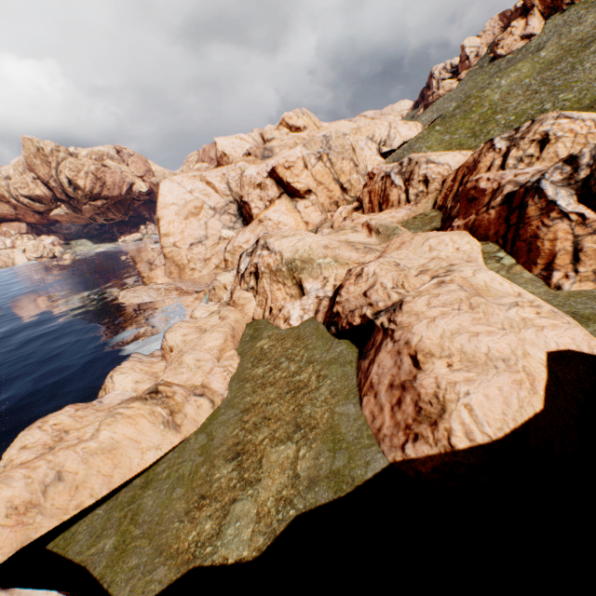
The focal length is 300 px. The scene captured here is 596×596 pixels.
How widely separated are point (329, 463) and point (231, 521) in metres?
4.07

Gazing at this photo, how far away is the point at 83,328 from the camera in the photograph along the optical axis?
3972cm

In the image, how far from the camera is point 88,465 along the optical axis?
41.2ft

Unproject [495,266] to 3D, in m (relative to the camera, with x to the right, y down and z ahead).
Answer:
(12.22, -1.93, 18.41)

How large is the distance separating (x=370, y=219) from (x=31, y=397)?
37271 mm

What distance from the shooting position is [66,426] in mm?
15344

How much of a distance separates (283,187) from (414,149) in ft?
99.7

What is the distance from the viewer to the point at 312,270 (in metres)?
25.0

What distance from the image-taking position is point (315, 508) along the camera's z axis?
10.1 metres

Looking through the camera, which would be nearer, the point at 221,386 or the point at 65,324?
the point at 221,386

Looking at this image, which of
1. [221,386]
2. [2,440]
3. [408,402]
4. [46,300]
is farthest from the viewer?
[46,300]

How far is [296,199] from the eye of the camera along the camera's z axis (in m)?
62.1

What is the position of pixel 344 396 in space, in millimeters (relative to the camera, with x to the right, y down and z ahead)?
(2268, 4835, 14664)

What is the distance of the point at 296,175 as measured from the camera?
198 ft

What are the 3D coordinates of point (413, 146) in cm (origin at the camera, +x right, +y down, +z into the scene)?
(2591, -3409, 6712)

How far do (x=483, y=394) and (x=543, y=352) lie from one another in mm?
3663

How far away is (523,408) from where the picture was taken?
30.9 ft

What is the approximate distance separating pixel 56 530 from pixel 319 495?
42.1ft

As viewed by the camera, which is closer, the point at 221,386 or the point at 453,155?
the point at 221,386

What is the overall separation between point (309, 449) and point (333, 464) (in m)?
1.39

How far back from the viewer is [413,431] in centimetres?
1030

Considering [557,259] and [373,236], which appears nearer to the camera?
[557,259]

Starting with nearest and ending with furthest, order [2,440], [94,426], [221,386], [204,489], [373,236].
[204,489] → [94,426] → [221,386] → [2,440] → [373,236]
